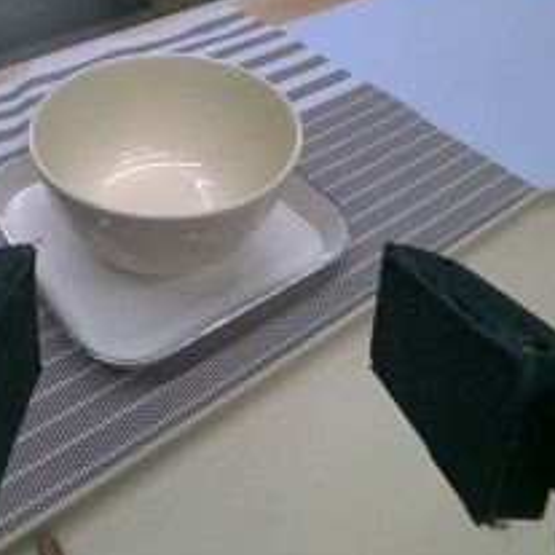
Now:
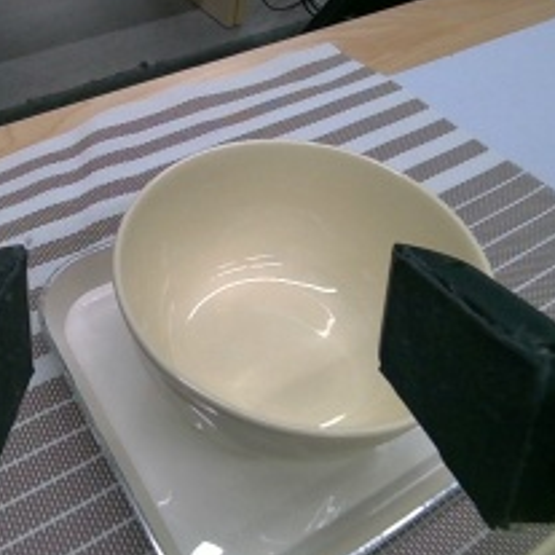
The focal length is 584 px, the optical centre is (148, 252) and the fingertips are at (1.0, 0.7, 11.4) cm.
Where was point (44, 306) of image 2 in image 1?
out of view
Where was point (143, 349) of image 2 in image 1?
[63, 198]
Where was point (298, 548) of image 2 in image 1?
[179, 335]
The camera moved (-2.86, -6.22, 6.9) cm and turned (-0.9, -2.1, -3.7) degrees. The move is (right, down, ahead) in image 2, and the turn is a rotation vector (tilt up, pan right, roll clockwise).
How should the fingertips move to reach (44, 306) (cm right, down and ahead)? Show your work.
Match in image 1: out of view, so can't triangulate
Depth by eye ≈ 24.2 cm
Right of the camera = (x - centre x) × depth / focal length = (44 - 148) × 24.2 / 584 = -4.3 cm
Down from the camera = (y - centre y) × depth / focal length = (306 - 252) × 24.2 / 584 = 2.2 cm
Offset = (right, down, depth) - fingertips = (-4.3, 2.2, 24.2) - (1.0, 0.7, 11.4) = (-5.3, 1.5, 12.8) cm
Between the fingers? no
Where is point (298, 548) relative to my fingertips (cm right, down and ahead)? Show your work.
Match in image 1: (179, 335)
Lens distortion: small
With the camera's turn undone = (179, 335) rotated by (0.9, 2.1, 3.7) degrees = (195, 328)
Parallax in y = 328 - 548 = -220 px
Pixels from centre = 328 - 252 = 76 px
Depth = (focal length × move down - pixels from centre × move ahead) / parallax = (584 × (-6.22) - 76 × 6.9) / (-220) = (-3632.48 - 524.4) / (-220) = -4156.88 / (-220) = 18.9 cm
Right of the camera = (x - centre x) × depth / focal length = (298 - 148) × 18.9 / 584 = 4.9 cm
Down from the camera = (y - centre y) × depth / focal length = (548 - 252) × 18.9 / 584 = 9.6 cm
Offset = (right, down, depth) - fingertips = (4.9, 9.6, 18.9) - (1.0, 0.7, 11.4) = (3.9, 8.9, 7.5) cm
Between the fingers? no
